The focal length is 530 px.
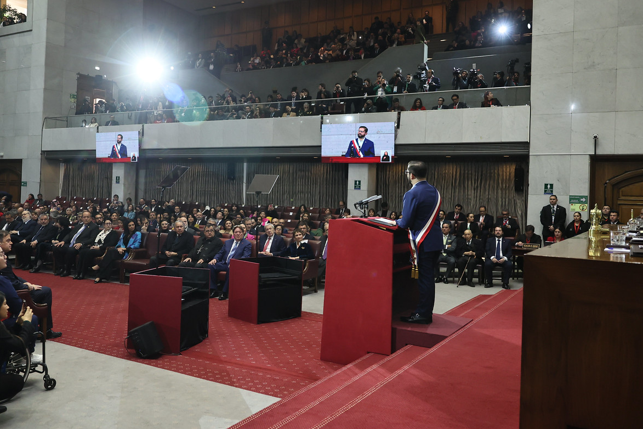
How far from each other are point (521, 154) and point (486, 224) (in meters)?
1.84

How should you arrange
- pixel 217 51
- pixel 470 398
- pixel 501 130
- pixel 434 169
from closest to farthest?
pixel 470 398, pixel 501 130, pixel 434 169, pixel 217 51

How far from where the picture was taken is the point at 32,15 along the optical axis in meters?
18.0

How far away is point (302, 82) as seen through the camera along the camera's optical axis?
17.6 m

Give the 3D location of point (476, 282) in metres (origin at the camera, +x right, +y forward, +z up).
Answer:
(2.81, 9.98, -1.23)

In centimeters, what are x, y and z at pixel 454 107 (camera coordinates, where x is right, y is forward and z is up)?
(302, 1221, 246)

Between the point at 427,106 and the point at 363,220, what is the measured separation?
29.2ft

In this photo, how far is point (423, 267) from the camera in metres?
4.36

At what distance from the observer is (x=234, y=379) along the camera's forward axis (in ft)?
14.4

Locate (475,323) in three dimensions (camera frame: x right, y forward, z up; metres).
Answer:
(1.30, 4.66, -0.92)

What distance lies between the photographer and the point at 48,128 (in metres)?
18.1

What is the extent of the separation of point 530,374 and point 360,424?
996 millimetres

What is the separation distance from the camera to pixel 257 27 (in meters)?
24.1

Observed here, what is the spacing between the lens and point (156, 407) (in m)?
3.75

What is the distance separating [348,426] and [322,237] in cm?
708

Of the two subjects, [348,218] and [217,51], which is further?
[217,51]

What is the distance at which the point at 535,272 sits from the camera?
1777 millimetres

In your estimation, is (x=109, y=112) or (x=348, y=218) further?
(x=109, y=112)

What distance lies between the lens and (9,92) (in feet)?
60.5

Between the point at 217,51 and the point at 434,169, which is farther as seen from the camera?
the point at 217,51

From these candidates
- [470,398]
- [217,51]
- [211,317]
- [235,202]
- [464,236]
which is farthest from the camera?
[217,51]

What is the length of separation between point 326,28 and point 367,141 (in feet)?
38.1

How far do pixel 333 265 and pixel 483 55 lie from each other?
38.0 feet
